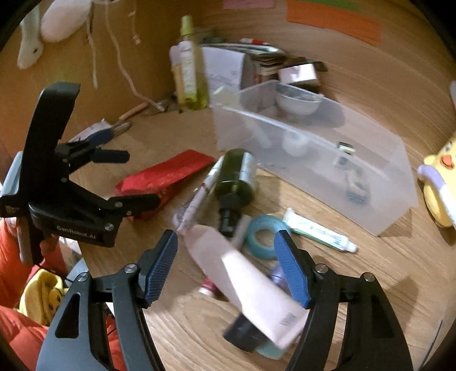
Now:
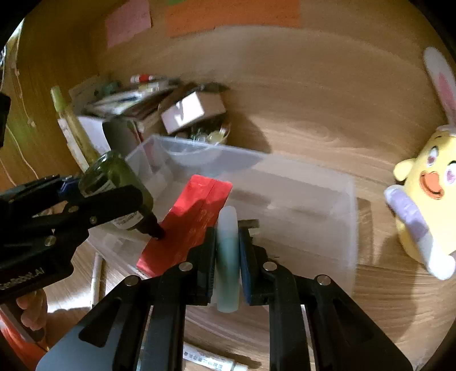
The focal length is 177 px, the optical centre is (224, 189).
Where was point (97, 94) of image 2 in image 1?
[205, 40]
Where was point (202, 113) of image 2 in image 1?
[314, 78]
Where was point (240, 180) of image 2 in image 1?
[333, 126]
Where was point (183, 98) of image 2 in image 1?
[299, 64]
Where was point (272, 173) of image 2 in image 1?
[356, 125]
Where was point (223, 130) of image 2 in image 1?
[320, 95]
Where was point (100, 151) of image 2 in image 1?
[213, 79]
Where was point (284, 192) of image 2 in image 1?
[360, 141]
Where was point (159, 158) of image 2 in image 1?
[269, 100]
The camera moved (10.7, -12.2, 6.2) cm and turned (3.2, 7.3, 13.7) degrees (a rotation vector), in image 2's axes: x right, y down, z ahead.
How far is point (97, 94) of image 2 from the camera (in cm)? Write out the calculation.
Match in image 1: (205, 40)
Lens distortion: too large to triangulate
Depth by eye ~ 28.0 cm
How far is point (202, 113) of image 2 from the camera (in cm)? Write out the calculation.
Match in image 1: (314, 78)
Lens distortion: too large to triangulate
Depth by eye ~ 21.1 cm
